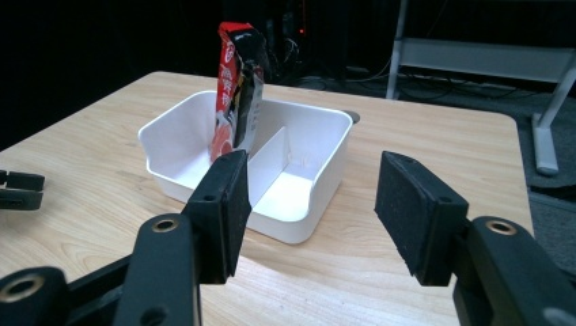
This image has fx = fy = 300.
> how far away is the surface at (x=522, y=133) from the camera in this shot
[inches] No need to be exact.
58 inches.
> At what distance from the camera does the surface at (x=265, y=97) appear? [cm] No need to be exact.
60 centimeters.
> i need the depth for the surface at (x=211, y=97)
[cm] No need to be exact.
43 centimeters.
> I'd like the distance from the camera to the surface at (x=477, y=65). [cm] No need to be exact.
146 centimeters.
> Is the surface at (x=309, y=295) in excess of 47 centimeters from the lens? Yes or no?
No.
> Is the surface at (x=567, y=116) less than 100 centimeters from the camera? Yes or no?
No.
